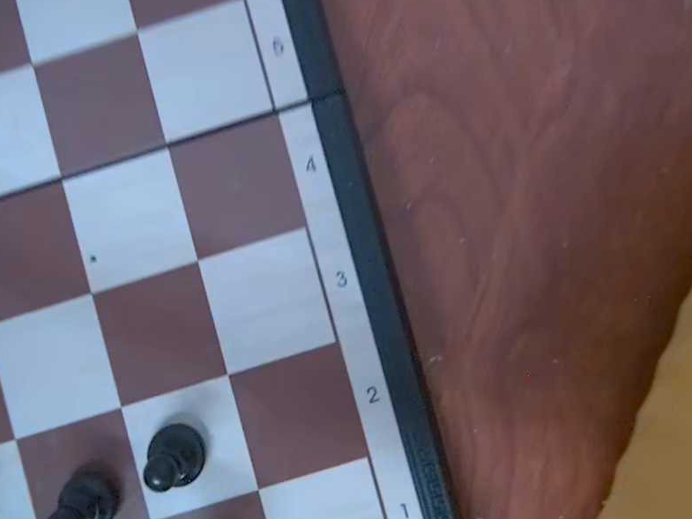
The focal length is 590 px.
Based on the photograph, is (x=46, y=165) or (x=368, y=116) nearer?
(x=46, y=165)

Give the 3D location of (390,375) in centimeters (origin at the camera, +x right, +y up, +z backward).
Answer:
(1.1, -3.0, -16.5)

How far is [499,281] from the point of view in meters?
0.185

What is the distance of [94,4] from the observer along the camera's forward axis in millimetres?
168

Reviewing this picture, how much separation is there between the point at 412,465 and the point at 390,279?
0.048 metres

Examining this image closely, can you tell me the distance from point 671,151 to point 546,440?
91mm

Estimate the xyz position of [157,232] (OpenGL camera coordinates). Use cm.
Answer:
(-5.4, 0.7, -16.4)

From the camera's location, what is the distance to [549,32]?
0.632 ft

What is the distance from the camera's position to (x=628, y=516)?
6.21 inches

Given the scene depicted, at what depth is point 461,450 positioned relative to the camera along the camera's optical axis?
18.1 centimetres

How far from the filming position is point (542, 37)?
192 millimetres

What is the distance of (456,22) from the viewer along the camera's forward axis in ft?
0.626

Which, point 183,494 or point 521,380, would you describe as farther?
point 521,380

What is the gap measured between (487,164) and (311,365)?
8.0cm

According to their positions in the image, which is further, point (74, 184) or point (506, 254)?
point (506, 254)

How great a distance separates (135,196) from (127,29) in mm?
45

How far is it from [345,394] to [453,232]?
58 mm

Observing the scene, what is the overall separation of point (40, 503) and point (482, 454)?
0.129 meters

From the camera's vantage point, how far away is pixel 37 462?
6.23 inches

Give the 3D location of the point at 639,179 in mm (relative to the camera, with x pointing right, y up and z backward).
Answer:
(88, 23, -191)

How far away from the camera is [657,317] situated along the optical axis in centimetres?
18.8
